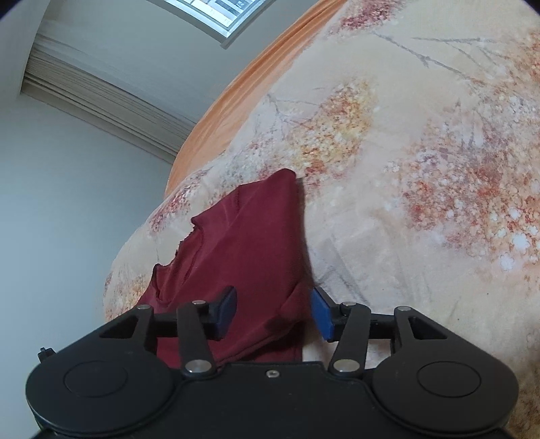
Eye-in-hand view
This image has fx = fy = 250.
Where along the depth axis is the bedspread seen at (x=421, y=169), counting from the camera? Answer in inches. Roughly 6.3 inches.
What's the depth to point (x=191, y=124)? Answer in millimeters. It's roughly 2170 millimeters from the lens.
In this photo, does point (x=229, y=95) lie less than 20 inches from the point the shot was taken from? No
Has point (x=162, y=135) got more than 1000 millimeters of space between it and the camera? Yes
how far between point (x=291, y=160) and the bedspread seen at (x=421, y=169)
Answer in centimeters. I get 15.3 centimeters.
